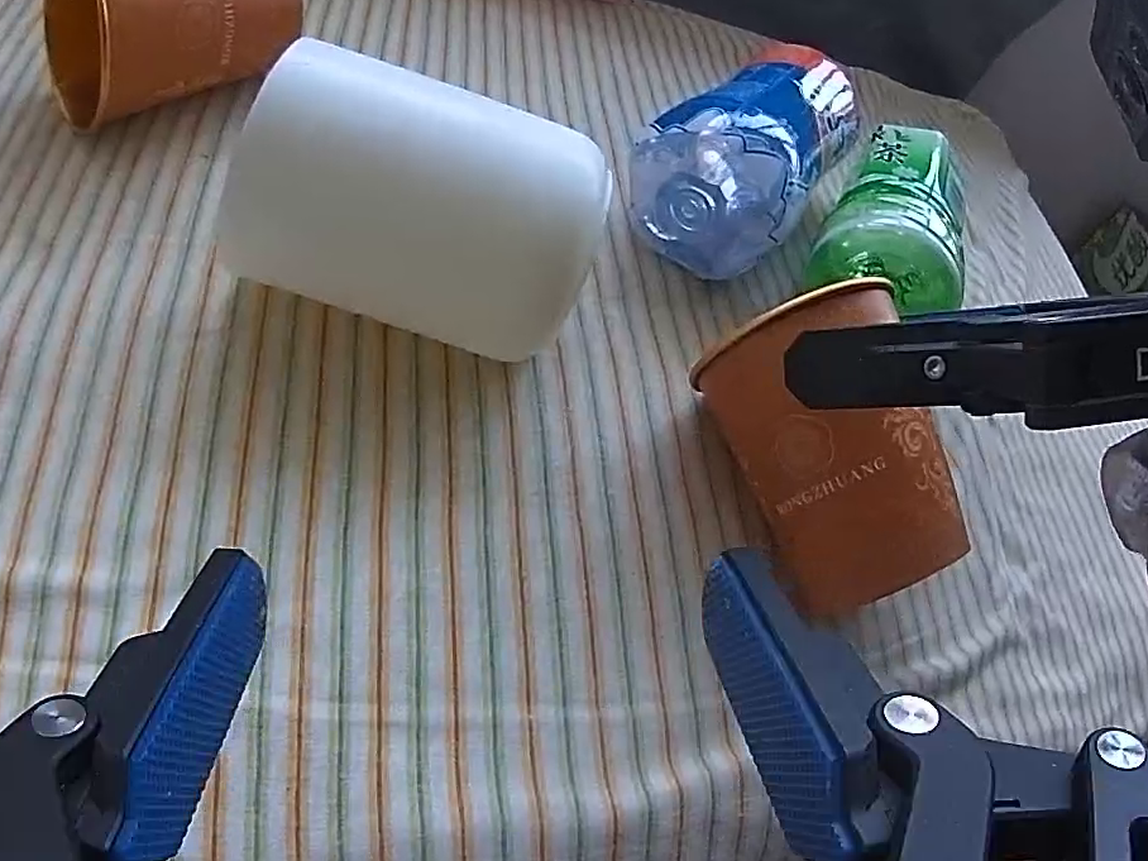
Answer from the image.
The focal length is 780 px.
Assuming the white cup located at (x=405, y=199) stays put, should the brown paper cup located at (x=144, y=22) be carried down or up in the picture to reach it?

down

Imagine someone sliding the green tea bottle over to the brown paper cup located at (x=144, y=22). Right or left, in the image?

left

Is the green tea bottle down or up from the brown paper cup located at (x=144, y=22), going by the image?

down

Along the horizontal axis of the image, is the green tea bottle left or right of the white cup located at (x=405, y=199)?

right

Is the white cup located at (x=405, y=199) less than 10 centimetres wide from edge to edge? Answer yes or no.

yes

